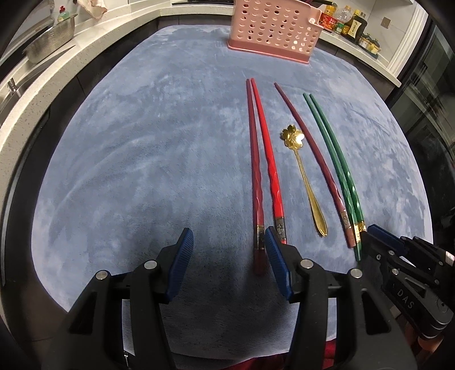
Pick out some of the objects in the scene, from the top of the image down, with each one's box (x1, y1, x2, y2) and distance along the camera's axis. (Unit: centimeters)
red chopstick: [251, 78, 286, 243], 14.3 cm
red chopstick: [246, 79, 266, 276], 12.7 cm
green chopstick: [310, 94, 366, 234], 14.3 cm
gold flower spoon: [281, 125, 328, 236], 17.2 cm

